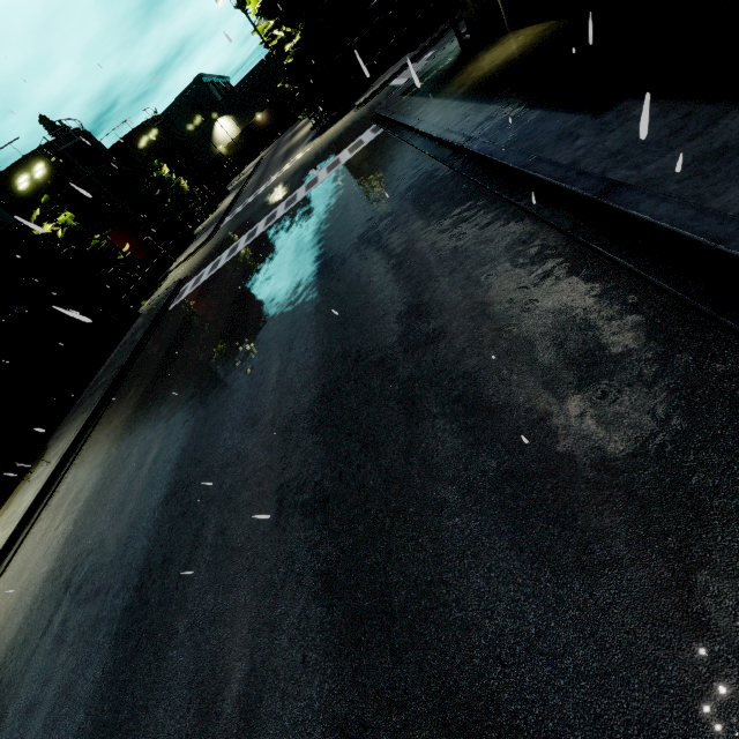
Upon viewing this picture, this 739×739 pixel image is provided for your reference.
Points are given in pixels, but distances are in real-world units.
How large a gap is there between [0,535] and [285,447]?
11.6 m

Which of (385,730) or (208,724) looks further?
(208,724)

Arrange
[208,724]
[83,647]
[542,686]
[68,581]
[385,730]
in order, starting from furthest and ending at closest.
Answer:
[68,581], [83,647], [208,724], [385,730], [542,686]

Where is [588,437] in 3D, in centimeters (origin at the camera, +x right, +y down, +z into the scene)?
(183, 57, 309)

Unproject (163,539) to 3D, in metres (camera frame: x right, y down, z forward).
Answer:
(-3.34, 2.76, 5.98)

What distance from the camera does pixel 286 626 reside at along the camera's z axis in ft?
12.0

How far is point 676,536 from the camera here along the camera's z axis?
239 centimetres

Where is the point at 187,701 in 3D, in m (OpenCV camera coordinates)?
(-1.86, 3.40, 3.79)

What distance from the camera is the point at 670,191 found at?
390 cm

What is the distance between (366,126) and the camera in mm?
19938

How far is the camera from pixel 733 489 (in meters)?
2.37

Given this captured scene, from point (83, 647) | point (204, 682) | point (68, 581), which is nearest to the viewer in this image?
point (204, 682)

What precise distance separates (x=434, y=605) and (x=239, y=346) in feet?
26.7

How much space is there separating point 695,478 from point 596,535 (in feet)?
2.47

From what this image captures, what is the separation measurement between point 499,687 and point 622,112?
23.4 ft

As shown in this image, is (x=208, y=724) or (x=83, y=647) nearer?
(x=208, y=724)

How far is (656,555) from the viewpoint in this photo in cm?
238

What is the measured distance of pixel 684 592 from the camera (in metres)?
2.21

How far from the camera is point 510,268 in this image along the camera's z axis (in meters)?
5.09

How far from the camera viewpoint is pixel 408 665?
2.82m

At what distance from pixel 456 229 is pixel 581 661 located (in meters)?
6.22

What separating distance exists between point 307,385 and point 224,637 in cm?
358
